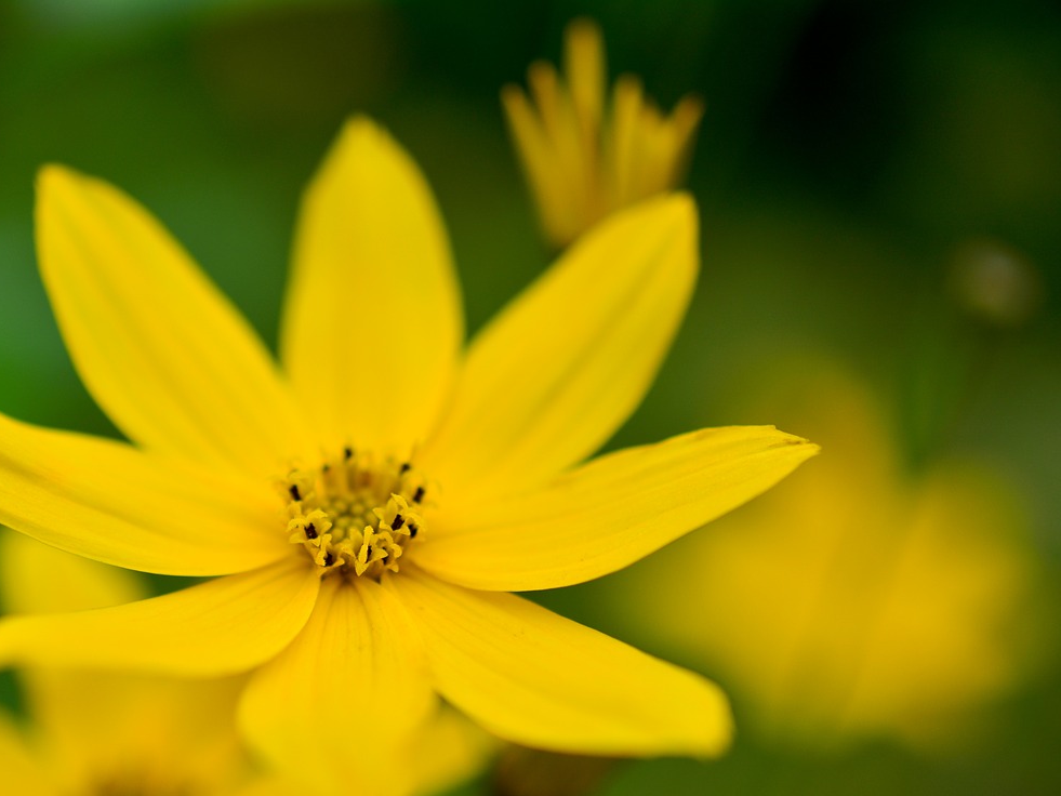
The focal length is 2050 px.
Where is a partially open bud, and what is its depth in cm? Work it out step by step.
Location: (594, 137)
Opposite edges: (566, 29), (624, 207)
Apparent span = √((624 - 566)² + (207 - 29)²) = 187 px
Physical span ≈ 1.2 cm
Distance from the camera = focal length × physical span / apparent span = 2050 × 1.2 / 187 = 13.2 cm
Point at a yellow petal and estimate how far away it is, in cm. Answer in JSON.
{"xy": [85, 488], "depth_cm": 11.0}
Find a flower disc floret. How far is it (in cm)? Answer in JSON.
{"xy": [355, 513], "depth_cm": 12.1}
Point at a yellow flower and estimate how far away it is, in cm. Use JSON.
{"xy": [360, 472], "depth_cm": 12.4}
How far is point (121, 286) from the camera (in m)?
0.120
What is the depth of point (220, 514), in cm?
11.7
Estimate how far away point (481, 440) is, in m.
0.124
